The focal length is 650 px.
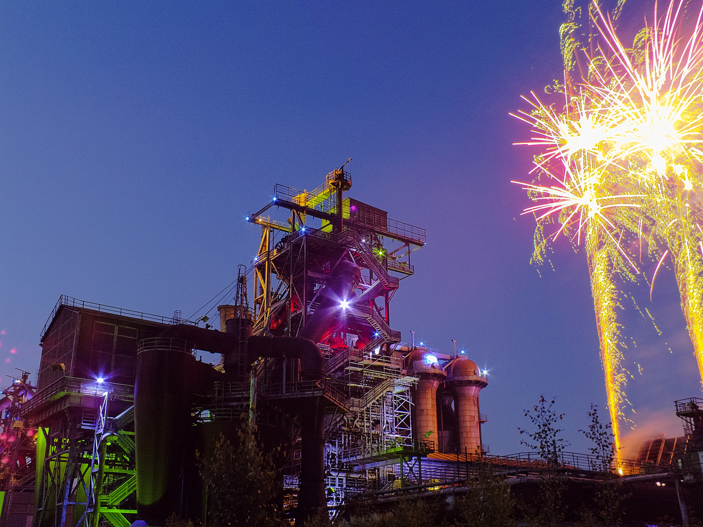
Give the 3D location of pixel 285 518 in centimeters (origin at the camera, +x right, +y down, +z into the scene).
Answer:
(-422, 1641, 4169)

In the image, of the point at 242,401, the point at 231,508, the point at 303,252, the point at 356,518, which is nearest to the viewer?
the point at 231,508

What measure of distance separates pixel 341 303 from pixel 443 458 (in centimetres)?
1666

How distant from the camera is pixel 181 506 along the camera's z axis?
41906 millimetres

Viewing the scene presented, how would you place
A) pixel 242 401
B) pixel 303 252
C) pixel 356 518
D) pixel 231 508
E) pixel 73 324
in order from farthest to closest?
1. pixel 303 252
2. pixel 73 324
3. pixel 242 401
4. pixel 356 518
5. pixel 231 508

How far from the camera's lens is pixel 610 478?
3647 centimetres

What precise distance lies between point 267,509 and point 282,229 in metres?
46.5

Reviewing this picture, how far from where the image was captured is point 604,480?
33.9 m

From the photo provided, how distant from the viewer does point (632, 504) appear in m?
37.5

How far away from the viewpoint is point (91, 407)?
155ft

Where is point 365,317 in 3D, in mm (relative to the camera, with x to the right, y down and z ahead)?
(1300, 5039, 60656)

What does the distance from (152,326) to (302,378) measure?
1621cm

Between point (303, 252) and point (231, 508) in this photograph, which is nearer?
point (231, 508)

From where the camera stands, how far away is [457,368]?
7125 centimetres

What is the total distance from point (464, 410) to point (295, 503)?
24800 mm

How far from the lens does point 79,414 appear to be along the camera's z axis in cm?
4738

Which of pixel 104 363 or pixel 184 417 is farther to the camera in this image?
pixel 104 363

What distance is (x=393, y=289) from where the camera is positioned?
67.8 m

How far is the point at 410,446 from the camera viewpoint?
158 ft

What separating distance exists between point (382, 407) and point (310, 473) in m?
16.9

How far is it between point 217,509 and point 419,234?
51.1m

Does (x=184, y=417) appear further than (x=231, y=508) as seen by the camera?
Yes

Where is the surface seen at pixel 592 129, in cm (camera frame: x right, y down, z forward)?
(1239, -689, 3341)
